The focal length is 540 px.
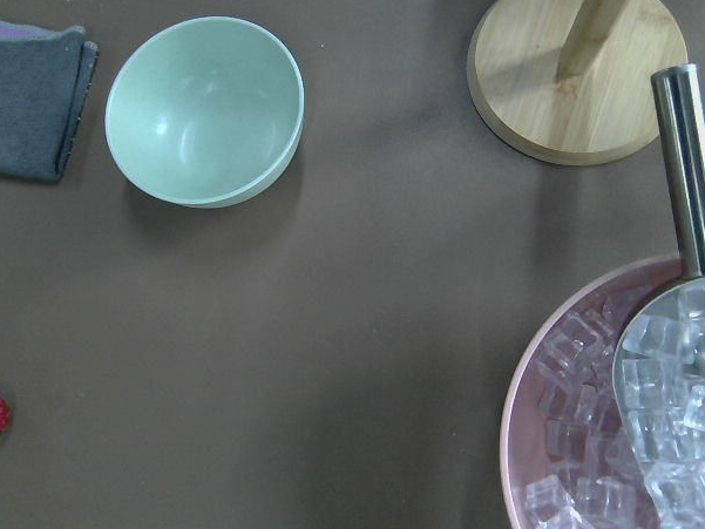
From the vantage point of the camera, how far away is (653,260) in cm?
26.2

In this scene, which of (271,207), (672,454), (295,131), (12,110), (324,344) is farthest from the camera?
(12,110)

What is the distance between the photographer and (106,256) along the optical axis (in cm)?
40.1

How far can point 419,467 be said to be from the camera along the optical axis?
1.140 feet

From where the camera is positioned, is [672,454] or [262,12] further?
[262,12]

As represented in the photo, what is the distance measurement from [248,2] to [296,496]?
0.373 meters

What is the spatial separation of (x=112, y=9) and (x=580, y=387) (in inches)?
17.84

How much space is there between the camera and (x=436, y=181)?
38.7 cm

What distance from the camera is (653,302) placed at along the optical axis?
0.815 feet

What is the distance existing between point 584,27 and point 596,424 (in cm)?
23.6

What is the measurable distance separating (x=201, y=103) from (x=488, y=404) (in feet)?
0.969

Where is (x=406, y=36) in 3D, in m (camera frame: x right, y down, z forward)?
(0.041, -0.173, 0.413)

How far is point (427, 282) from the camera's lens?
0.372 metres

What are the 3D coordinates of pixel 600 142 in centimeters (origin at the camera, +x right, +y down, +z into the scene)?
(16.7, -8.2, 36.8)

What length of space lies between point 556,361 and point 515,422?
0.145ft

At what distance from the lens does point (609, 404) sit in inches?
11.75

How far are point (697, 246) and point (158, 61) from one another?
1.136 feet

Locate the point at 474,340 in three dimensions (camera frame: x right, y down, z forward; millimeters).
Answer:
(81, 51, 361)

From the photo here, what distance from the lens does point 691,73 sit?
238 millimetres

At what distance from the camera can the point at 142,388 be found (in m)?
0.377

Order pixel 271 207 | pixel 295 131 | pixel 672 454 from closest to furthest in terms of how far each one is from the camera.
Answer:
pixel 672 454, pixel 295 131, pixel 271 207

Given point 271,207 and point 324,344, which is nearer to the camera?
point 324,344

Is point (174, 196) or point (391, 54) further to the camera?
point (391, 54)
